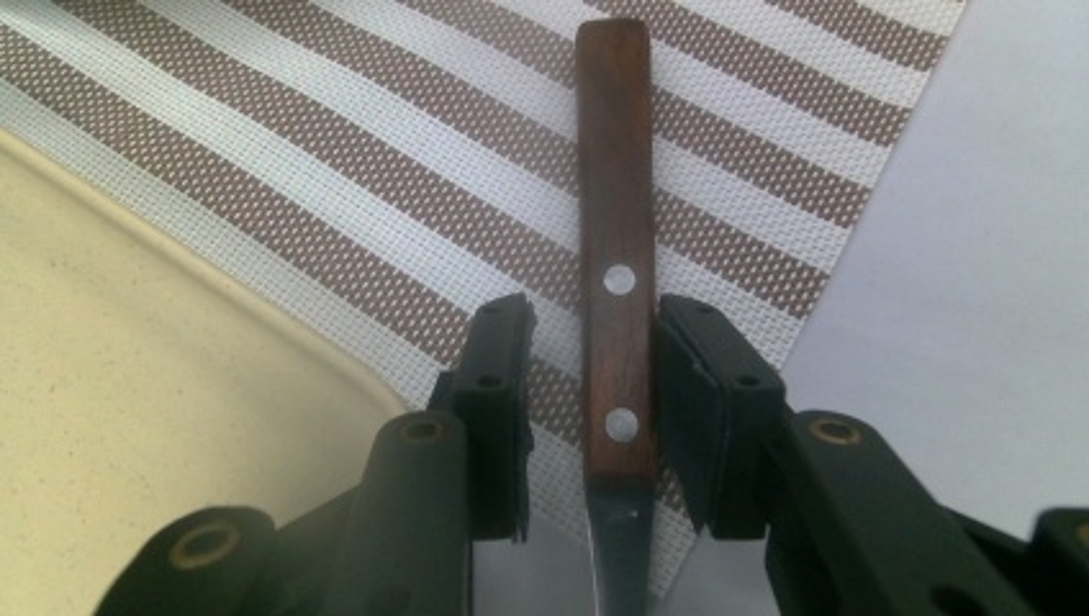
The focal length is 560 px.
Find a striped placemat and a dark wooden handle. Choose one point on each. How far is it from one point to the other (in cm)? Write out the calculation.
Striped placemat: at (335, 134), depth ≈ 12.5 cm
Dark wooden handle: at (615, 39), depth ≈ 10.0 cm
Gap in the image plane ≈ 6.0 cm
Depth gap = 12.5 − 10.0 = 2.5 cm
Total distance = √(gap in the image plane² + depth gap²) = √(6.0² + 2.5²) = 6.5 cm
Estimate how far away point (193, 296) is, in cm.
11.1
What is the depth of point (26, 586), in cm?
9.9
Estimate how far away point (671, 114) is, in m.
0.12
